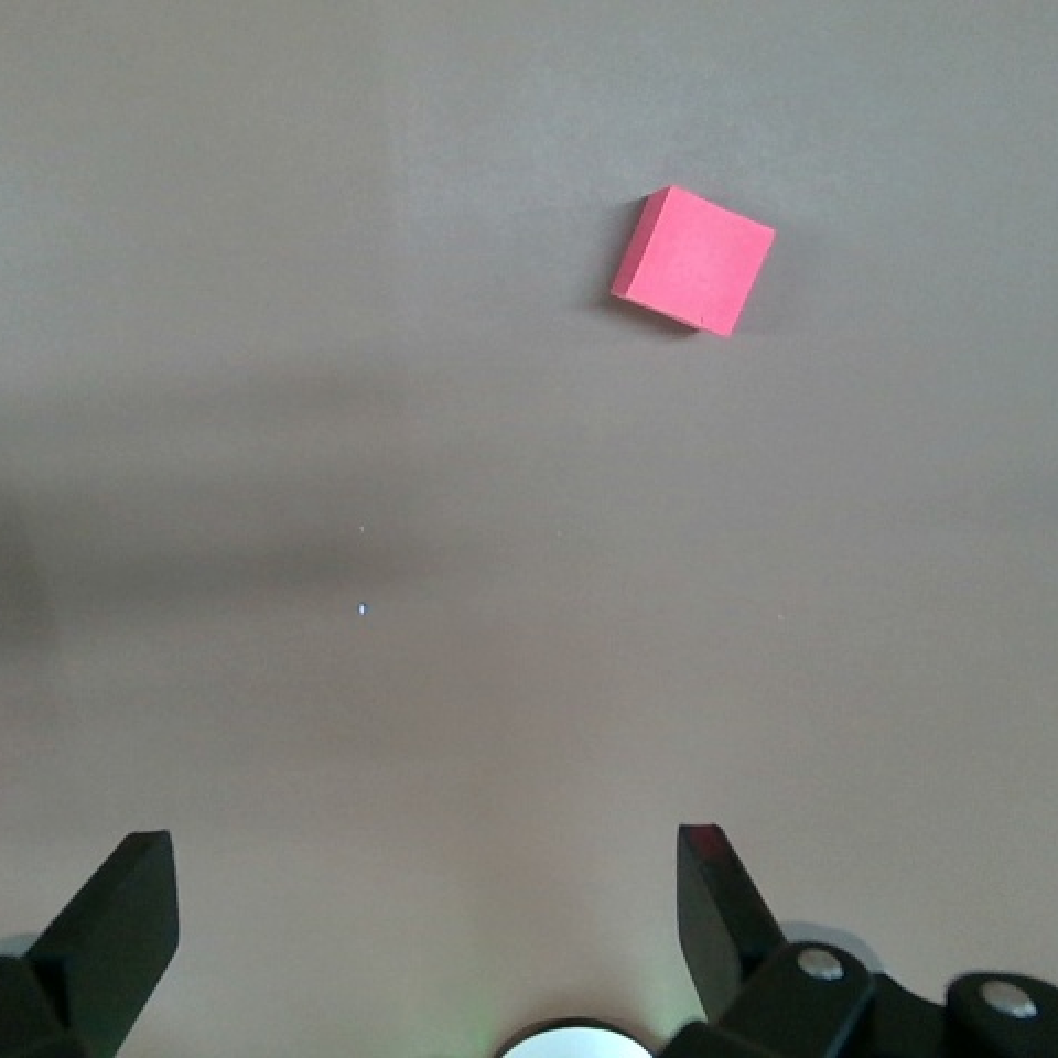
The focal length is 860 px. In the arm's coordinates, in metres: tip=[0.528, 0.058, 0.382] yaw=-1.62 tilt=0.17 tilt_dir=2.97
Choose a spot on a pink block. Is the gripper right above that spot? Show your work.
Pink block: at (695, 254)
Going straight down, the gripper lands at: (472, 454)
Offset right in the picture ≈ 0.119 m
Offset up in the picture ≈ 0.115 m
Picture right, in the arm's axes = (cos(yaw), sin(yaw)) = (cos(-1.62), sin(-1.62)) = (-0.049, -0.999)
Picture up, in the arm's axes = (-sin(yaw), cos(yaw)) = (0.999, -0.049)
Move = offset right × picture right + offset up × picture up = 0.119 × (-0.049, -0.999) + 0.115 × (0.999, -0.049) = (0.109, -0.125) m
Target = tip + move = (0.528, 0.058) + (0.109, -0.125) = (0.637, -0.067) m
Distance to move = √(0.109² + (-0.125)²) = 0.166 m
Lined up (within 0.02 m)? 0.166 ≥ 0.02, so no
